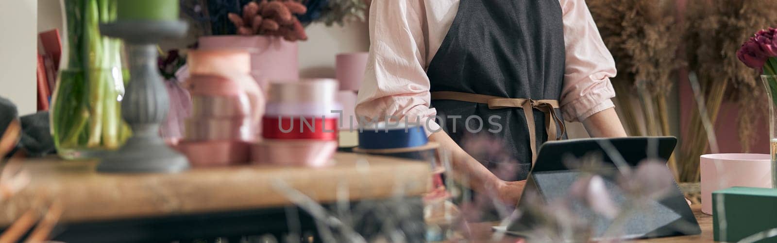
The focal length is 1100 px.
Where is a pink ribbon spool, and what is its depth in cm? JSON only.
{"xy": [294, 152], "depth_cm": 146.9}
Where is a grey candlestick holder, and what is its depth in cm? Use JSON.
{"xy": [143, 100], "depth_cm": 142.1}
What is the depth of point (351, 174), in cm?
144.5
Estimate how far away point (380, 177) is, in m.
1.459
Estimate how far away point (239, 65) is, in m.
1.510
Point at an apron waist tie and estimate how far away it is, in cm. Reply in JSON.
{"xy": [514, 103], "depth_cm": 288.6}
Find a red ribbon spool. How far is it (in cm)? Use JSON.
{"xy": [299, 128], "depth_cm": 147.5}
